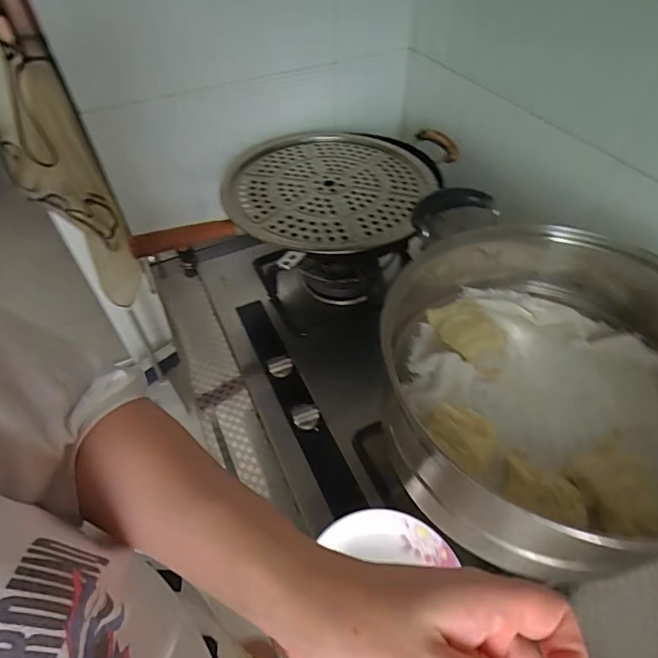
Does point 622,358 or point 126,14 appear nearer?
point 622,358

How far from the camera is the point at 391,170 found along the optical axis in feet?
2.51

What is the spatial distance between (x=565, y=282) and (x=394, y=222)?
0.822 feet

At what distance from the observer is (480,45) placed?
0.70m

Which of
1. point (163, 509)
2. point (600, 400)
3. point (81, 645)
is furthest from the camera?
point (600, 400)

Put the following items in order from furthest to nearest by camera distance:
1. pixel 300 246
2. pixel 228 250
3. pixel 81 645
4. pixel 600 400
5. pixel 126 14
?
pixel 228 250 → pixel 126 14 → pixel 300 246 → pixel 600 400 → pixel 81 645

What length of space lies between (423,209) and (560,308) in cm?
20.6

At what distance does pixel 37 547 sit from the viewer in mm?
203

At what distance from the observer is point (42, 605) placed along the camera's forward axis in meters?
0.19

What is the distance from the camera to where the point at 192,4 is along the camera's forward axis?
0.52m

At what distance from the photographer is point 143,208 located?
0.84 metres

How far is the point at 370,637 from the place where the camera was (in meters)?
0.17

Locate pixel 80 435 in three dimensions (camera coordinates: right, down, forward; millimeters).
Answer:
(-155, 66, 277)

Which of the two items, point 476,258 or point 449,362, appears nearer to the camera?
point 449,362

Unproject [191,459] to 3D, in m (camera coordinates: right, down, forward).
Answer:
(-0.085, 0.081, 0.276)

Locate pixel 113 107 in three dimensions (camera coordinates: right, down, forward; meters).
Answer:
(-0.334, -0.342, 0.687)

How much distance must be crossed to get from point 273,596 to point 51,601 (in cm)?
9.6

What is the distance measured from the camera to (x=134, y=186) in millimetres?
809

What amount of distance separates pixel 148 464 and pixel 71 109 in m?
0.72

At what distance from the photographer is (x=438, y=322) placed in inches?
20.84

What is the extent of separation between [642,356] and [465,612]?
45.1cm

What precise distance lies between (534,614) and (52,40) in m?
0.87
